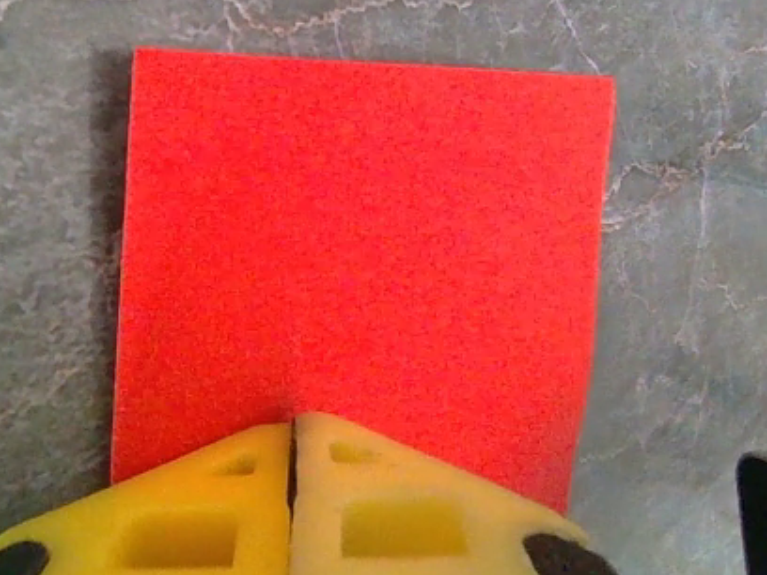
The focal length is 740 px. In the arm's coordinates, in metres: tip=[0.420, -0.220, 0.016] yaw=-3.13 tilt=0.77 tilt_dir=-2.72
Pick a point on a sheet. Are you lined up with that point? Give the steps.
Sheet: pixel (367, 256)
Spot straight below the gripper: (292, 450)
Gap right in the picture ≈ 0.012 m
Gap up in the picture ≈ 0.024 m
Picture right, in the arm's axes = (cos(yaw), sin(yaw)) = (cos(-3.13), sin(-3.13)) = (-1.000, -0.012)
Picture up, in the arm's axes = (-sin(yaw), cos(yaw)) = (0.012, -1.000)
Move = gap right × picture right + gap up × picture up = 0.012 × (-1.000, -0.012) + 0.024 × (0.012, -1.000) = (-0.012, -0.024) m
Target = tip + move = (0.420, -0.220) + (-0.012, -0.024) = (0.408, -0.244) m
Distance to move = √((-0.012)² + (-0.024)²) = 0.027 m
Lined up (within 0.02 m)? 0.027 ≥ 0.02, so no
